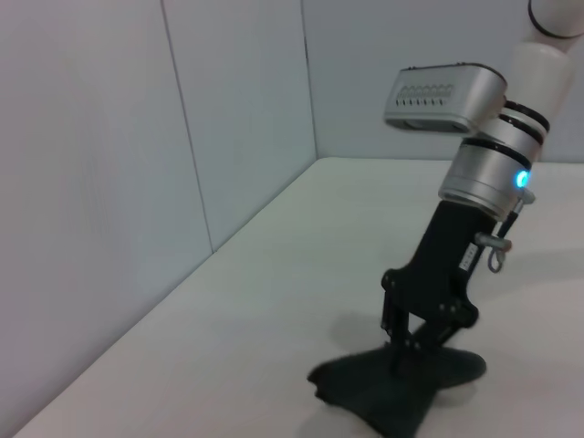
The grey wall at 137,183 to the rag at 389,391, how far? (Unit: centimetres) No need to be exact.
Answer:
about 35 centimetres
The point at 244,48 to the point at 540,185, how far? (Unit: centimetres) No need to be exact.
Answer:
about 49 centimetres
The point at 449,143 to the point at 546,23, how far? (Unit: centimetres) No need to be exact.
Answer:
about 52 centimetres
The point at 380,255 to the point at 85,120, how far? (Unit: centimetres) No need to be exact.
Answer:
about 39 centimetres
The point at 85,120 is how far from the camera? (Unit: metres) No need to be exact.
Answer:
about 0.55 metres
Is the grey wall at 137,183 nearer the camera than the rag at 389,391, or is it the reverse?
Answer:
the rag
